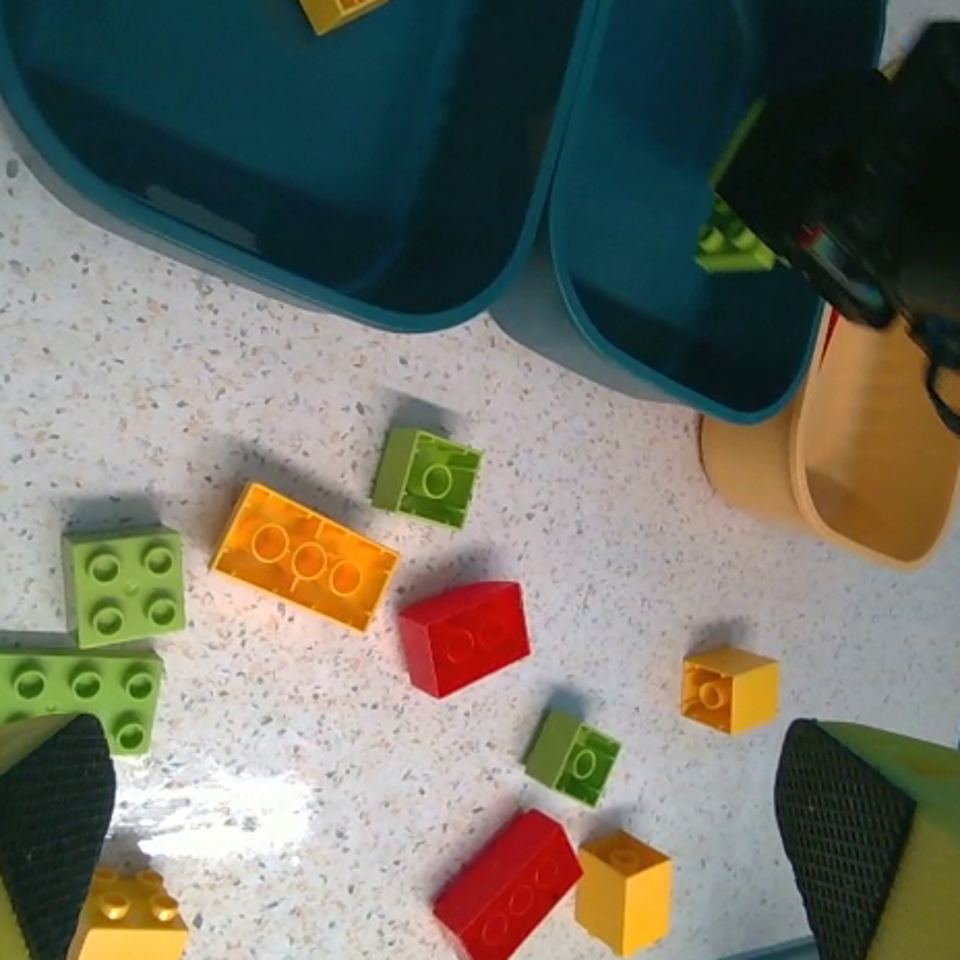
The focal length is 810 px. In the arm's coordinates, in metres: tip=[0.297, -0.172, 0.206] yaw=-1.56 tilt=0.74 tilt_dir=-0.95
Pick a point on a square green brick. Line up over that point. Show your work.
Square green brick: at (123, 574)
Where the gripper would land: (88, 547)
Offset right in the image ≈ 0.010 m
Offset up in the image ≈ -0.009 m
Image right, in the arm's axes = (cos(yaw), sin(yaw)) = (cos(-1.56), sin(-1.56)) = (0.011, -1.000)
Image up, in the arm's axes = (-sin(yaw), cos(yaw)) = (1.000, 0.011)
Move = offset right · image right + offset up · image up = 0.010 · (0.011, -1.000) + (-0.009) · (1.000, 0.011) = (-0.009, -0.010) m
Target = tip + move = (0.297, -0.172) + (-0.009, -0.010) = (0.288, -0.182) m
Length of the move = √((-0.009)² + (-0.010)²) = 0.013 m
Lined up before the move (within 0.02 m)? 0.013 < 0.02, so yes
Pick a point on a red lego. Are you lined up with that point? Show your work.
Red lego: at (503, 894)
Where the gripper would land: (88, 547)
Offset right in the image ≈ 0.156 m
Offset up in the image ≈ -0.163 m
Image right, in the arm's axes = (cos(yaw), sin(yaw)) = (cos(-1.56), sin(-1.56)) = (0.011, -1.000)
Image up, in the arm's axes = (-sin(yaw), cos(yaw)) = (1.000, 0.011)
Move = offset right · image right + offset up · image up = 0.156 · (0.011, -1.000) + (-0.163) · (1.000, 0.011) = (-0.161, -0.158) m
Target = tip + move = (0.297, -0.172) + (-0.161, -0.158) = (0.136, -0.330) m
Length of the move = √((-0.161)² + (-0.158)²) = 0.226 m
Lined up (within 0.02 m)? 0.226 ≥ 0.02, so no
